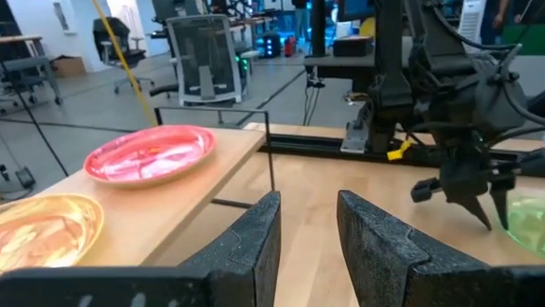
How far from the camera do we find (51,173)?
96.80 inches

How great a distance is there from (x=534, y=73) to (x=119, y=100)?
14.552ft

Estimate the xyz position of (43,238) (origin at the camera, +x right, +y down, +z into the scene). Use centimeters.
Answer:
(-20.8, 7.7, 27.7)

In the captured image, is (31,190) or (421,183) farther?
(31,190)

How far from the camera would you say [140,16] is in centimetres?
490.3

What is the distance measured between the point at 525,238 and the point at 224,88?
2339 millimetres

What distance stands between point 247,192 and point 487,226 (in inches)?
15.90

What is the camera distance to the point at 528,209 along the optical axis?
47.6cm

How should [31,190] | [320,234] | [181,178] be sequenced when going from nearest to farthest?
1. [181,178]
2. [320,234]
3. [31,190]

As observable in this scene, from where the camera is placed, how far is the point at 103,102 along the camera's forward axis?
13.503ft

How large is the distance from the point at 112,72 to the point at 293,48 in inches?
128.44

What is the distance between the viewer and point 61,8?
4732mm

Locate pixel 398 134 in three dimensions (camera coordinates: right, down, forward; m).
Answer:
(0.281, -0.042, 0.661)

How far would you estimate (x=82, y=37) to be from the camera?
499.8 centimetres

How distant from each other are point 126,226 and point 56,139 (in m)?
3.52

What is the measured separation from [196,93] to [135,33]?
131.22 inches

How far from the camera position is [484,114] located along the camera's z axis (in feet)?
1.13

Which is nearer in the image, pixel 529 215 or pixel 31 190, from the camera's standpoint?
pixel 529 215

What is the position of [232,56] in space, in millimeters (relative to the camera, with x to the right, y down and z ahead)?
(-325, -786, 2448)

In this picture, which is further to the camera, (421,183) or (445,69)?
(421,183)

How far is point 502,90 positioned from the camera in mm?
346

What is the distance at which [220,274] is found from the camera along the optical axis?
4.0 cm

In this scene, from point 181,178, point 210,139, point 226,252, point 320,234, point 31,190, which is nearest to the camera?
point 226,252
